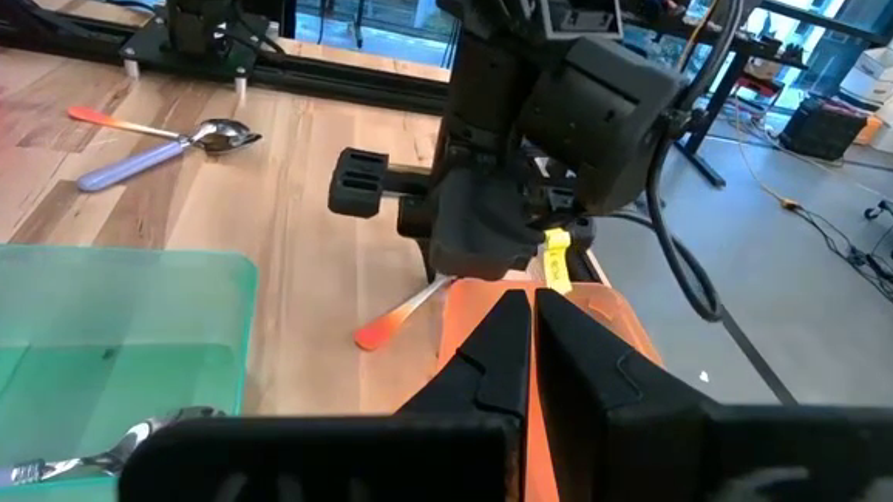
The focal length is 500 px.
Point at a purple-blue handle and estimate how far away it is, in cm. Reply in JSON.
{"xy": [107, 176], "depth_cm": 39.4}
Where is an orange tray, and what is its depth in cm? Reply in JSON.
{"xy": [473, 294], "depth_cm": 31.6}
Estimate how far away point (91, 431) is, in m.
0.25
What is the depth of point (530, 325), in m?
0.09
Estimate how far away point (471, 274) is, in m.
0.30
